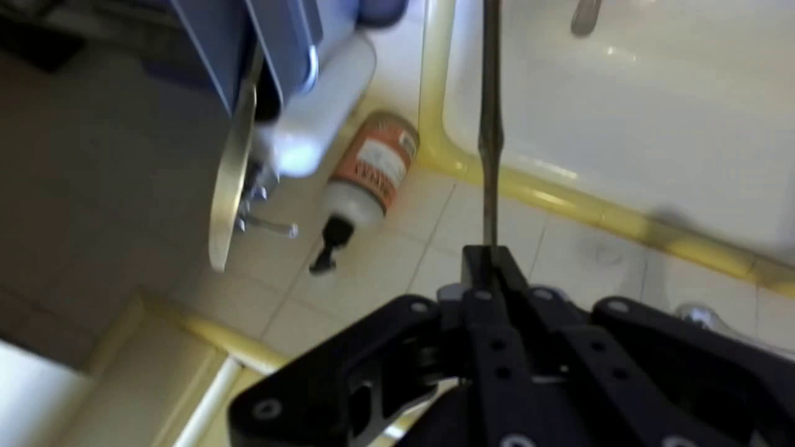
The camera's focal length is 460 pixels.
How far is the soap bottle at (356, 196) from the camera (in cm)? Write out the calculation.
Actual span ≈ 18.4 cm
Opposite edges: (312, 273), (403, 118)
Span in pixels = √((403 − 312)² + (273 − 118)²) = 180 px
Depth = focal length × actual span ÷ span in pixels = 460 × 18.4 ÷ 180 = 47.0 cm
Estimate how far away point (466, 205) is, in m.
0.50
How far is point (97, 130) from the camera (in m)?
0.53
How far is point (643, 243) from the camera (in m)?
0.49
